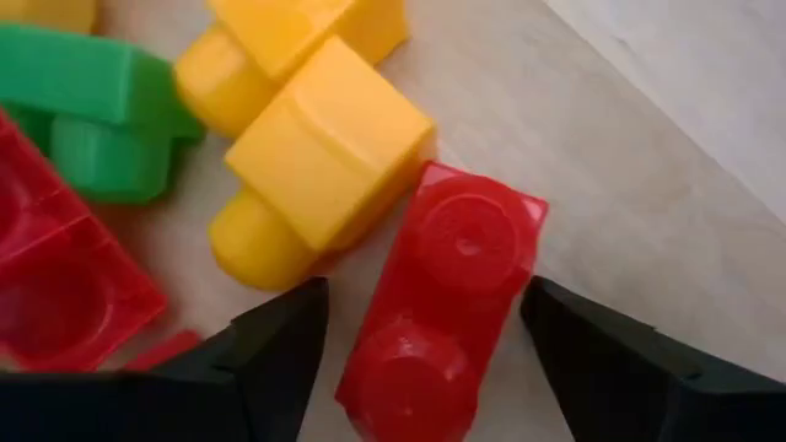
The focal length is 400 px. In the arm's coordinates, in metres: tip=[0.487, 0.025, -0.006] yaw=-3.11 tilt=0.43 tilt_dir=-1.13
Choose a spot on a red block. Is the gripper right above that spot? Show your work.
Red block: at (405, 367)
Spot straight below the gripper: (432, 290)
Gap right in the picture ≈ -0.001 m
Gap up in the picture ≈ -0.008 m
Picture right, in the arm's axes = (cos(yaw), sin(yaw)) = (cos(-3.11), sin(-3.11)) = (-1.000, -0.032)
Picture up, in the arm's axes = (-sin(yaw), cos(yaw)) = (0.032, -1.000)
Move = gap right × picture right + gap up × picture up = -0.001 × (-1.000, -0.032) + (-0.008) × (0.032, -1.000) = (0.001, 0.008) m
Goal = tip + move = (0.487, 0.025) + (0.001, 0.008) = (0.488, 0.033) m
Distance to move = √(0.001² + 0.008²) = 0.008 m
Lined up (within 0.02 m)? 0.008 < 0.02, so yes
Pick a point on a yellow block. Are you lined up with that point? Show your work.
Yellow block: at (327, 166)
Spot straight below the gripper: (432, 290)
Gap right in the picture ≈ -0.018 m
Gap up in the picture ≈ 0.030 m
Picture right, in the arm's axes = (cos(yaw), sin(yaw)) = (cos(-3.11), sin(-3.11)) = (-1.000, -0.032)
Picture up, in the arm's axes = (-sin(yaw), cos(yaw)) = (0.032, -1.000)
Move = gap right × picture right + gap up × picture up = -0.018 × (-1.000, -0.032) + 0.030 × (0.032, -1.000) = (0.019, -0.029) m
Goal = tip + move = (0.487, 0.025) + (0.019, -0.029) = (0.506, -0.004) m
Distance to move = √(0.019² + (-0.029)²) = 0.035 m
Lined up (within 0.02 m)? 0.035 ≥ 0.02, so no
